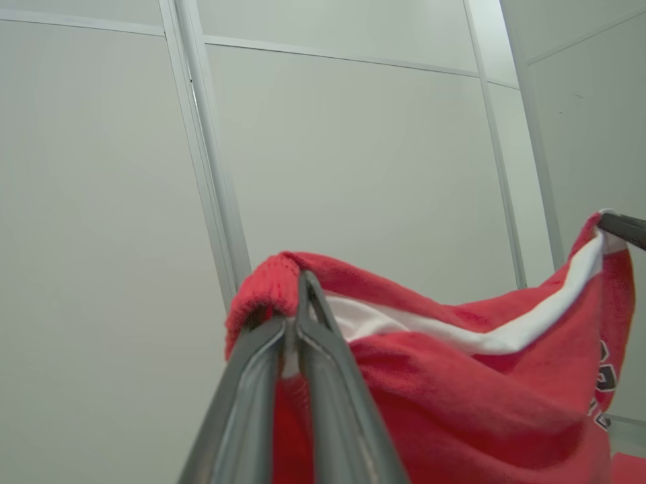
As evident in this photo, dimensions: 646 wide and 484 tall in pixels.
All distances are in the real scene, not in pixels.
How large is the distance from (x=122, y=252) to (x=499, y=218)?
3.468 ft

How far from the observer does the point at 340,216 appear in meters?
0.789

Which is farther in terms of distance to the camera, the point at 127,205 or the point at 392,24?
the point at 392,24

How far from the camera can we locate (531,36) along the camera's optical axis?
85.6 cm

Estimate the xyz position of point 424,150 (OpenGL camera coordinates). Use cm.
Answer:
(27.3, 24.7, -92.9)

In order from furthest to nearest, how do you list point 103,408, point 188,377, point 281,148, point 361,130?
point 361,130 > point 281,148 > point 188,377 > point 103,408

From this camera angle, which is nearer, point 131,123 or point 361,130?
point 131,123

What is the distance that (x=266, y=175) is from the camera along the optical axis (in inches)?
27.47

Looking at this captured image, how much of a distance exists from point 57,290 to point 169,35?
480 millimetres

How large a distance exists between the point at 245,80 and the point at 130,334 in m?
0.543

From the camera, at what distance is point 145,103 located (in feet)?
1.784

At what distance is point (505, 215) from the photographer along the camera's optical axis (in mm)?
1086

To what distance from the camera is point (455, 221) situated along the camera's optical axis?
3.215 ft

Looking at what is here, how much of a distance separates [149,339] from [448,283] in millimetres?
764

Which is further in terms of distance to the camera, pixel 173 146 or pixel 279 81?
pixel 279 81

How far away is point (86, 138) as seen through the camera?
480 mm

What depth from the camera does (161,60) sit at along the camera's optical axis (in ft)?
1.866

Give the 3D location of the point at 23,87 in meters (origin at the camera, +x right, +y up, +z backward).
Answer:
(-0.426, 0.223, -0.431)

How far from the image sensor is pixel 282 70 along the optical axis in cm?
73.1

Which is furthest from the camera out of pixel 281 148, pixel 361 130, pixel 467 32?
pixel 467 32

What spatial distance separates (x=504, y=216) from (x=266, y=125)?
0.811 meters

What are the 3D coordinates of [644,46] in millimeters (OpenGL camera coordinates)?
(675, 413, -716)

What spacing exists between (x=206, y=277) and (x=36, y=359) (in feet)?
0.920
